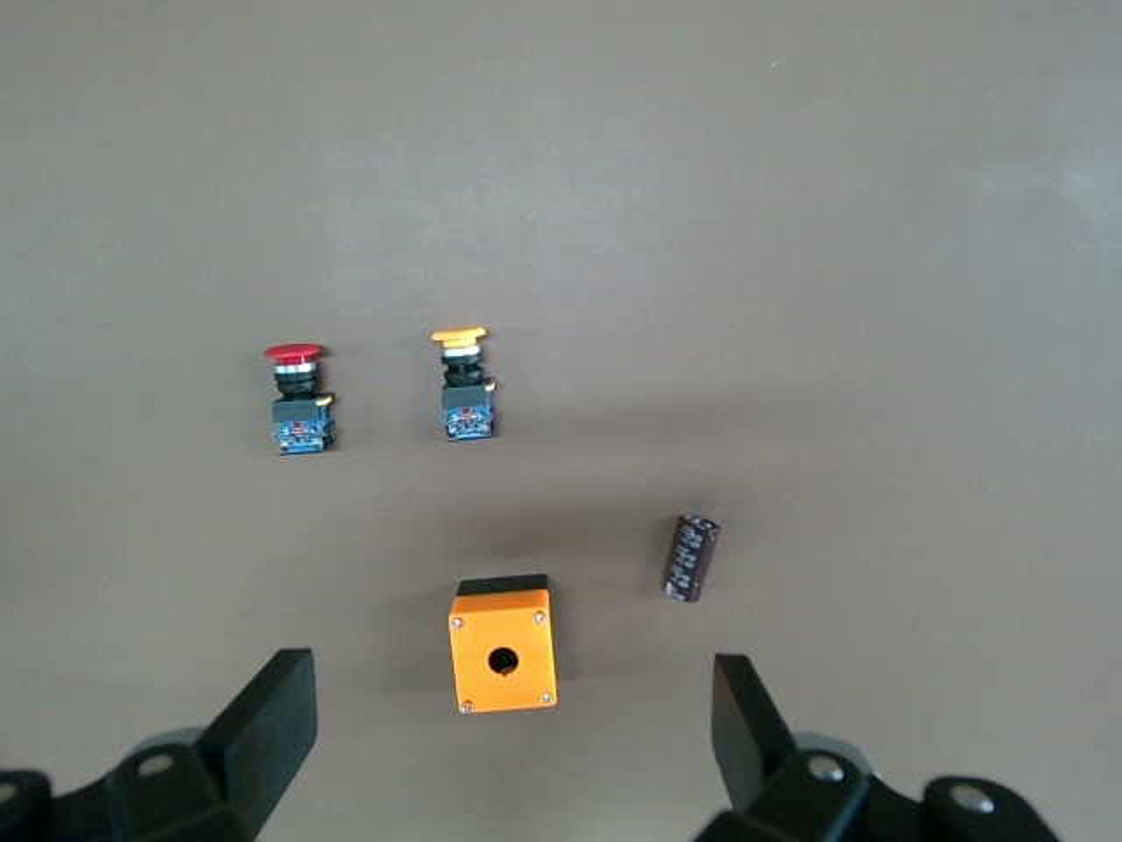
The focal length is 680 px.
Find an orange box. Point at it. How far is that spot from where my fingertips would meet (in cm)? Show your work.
Where the fingertips would meet: at (520, 670), depth ≈ 16.4 cm
Orange box: at (500, 621), depth ≈ 48.3 cm
Forward = object depth − fingertip depth = 48.3 − 16.4 = 31.9 cm
Right of the fingertips ≈ -3.5 cm
Down from the fingertips ≈ 8.1 cm
Distance = √(forward² + right² + down²) = √(31.9² + (-3.5)² + 8.1²) = 33.1 cm
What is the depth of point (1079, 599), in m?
0.558
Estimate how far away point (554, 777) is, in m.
0.576
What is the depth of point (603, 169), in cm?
48.3
